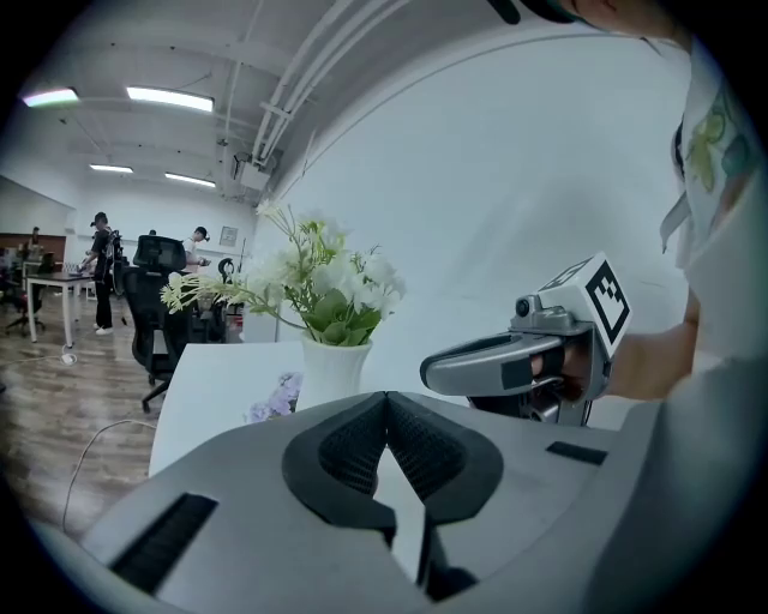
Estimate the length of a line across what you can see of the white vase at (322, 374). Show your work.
True size ≈ 6.6 cm
Edge pixels: (302, 373), (360, 377)
Size in the image = √((360 − 302)² + (377 − 373)²) = 58 px
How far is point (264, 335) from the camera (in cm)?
151.5
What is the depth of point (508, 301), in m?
0.370
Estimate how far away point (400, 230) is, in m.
0.614
